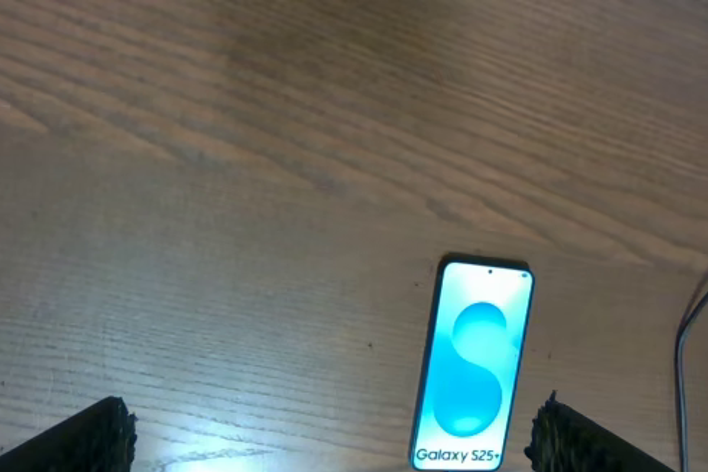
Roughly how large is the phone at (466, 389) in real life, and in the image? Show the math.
True size ≈ 16.0 cm
Opposite edges: (453, 471), (489, 259)
Apparent size = √((489 − 453)² + (471 − 259)²) = 215 px
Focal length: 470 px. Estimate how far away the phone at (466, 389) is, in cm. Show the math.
Distance = focal length × true size ÷ apparent size = 470 × 16.0 ÷ 215 = 35.0 cm
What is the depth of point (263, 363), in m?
0.313
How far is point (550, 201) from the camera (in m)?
0.350
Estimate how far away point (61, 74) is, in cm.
26.6
